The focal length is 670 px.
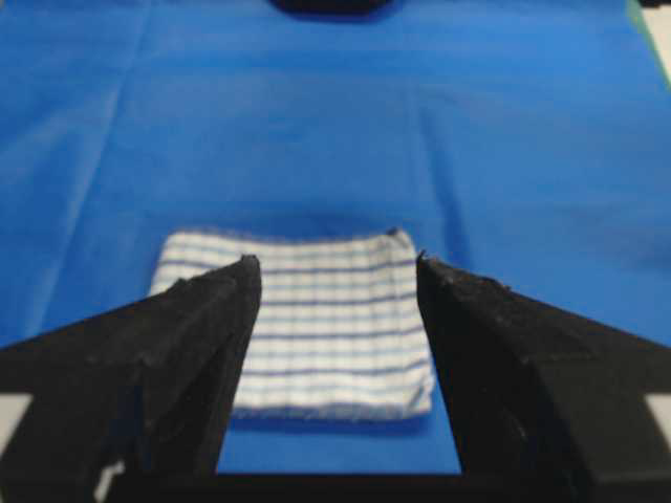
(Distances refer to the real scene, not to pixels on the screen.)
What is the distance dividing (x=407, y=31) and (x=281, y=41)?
0.13 metres

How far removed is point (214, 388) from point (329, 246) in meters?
0.35

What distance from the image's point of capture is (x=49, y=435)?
3.51 inches

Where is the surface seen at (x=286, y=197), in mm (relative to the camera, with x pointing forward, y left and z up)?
(526, 29, 39)

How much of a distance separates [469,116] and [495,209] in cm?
11.9

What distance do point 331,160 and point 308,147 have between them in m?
0.03

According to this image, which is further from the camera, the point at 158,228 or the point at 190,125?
the point at 190,125

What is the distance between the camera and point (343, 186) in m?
0.54

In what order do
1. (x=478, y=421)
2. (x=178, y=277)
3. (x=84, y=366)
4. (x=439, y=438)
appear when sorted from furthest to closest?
(x=178, y=277) > (x=439, y=438) > (x=478, y=421) > (x=84, y=366)

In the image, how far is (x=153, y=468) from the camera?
98 mm

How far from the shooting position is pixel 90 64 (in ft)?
2.14

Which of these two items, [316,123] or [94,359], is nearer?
[94,359]

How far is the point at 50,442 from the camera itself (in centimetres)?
8.9

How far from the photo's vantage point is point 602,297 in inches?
18.14

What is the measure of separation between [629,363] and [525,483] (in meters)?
0.02

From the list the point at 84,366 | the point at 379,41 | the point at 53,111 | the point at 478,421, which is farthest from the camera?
the point at 379,41

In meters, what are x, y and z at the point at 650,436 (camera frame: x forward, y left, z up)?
(0.088, -0.043, -0.025)

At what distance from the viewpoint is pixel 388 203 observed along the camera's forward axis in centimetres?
52.2

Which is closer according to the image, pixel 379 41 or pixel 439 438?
pixel 439 438

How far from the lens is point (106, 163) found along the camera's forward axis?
551 mm

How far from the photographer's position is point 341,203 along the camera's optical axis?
0.52 meters

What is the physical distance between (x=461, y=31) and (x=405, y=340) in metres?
0.41

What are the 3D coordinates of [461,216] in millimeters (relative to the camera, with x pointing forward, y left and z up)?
(514, -106, 24)
